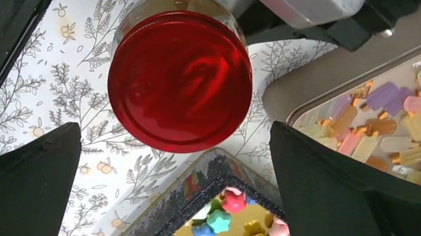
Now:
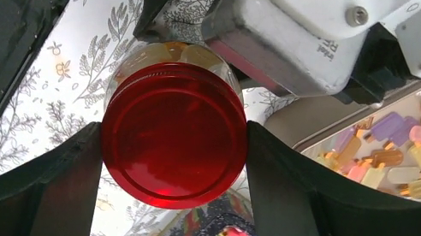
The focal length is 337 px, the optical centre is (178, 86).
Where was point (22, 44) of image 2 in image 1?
[27, 4]
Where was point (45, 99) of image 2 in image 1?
[50, 61]
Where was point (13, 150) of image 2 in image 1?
[17, 112]
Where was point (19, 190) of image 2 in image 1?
on the gripper
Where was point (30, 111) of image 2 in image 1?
[35, 73]
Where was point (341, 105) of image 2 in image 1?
[341, 72]
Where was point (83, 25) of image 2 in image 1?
out of view
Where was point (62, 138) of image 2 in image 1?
[66, 101]
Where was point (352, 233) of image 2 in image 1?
on the gripper
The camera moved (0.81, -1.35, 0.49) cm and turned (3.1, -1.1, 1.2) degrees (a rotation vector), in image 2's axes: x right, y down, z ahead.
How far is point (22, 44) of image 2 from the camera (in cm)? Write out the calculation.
Same point in image 1: (27, 4)
Lens distortion: small
Without the rotation = (27, 4) rotated by (-3.1, 1.1, -1.2) degrees = (35, 27)
Disparity in y = 27 − 44 = -17 px
Pixels from centre = 27 − 86 = -59 px
Depth = (focal length × move down − pixels from centre × move ahead) ÷ disparity = (337 × (-1.35) − (-59) × 0.49) ÷ (-17) = (-454.95 − (-28.91)) ÷ (-17) = -426.04 ÷ (-17) = 25.1 cm
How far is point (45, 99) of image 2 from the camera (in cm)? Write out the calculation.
Same point in image 1: (50, 61)
Lens distortion: small
Without the rotation = (50, 61) rotated by (-3.1, 1.1, -1.2) degrees = (57, 82)
Disparity in y = 82 − 99 = -17 px
Pixels from centre = 82 − 86 = -4 px
Depth = (focal length × move down − pixels from centre × move ahead) ÷ disparity = (337 × (-1.35) − (-4) × 0.49) ÷ (-17) = (-454.95 − (-1.96)) ÷ (-17) = -452.99 ÷ (-17) = 26.6 cm
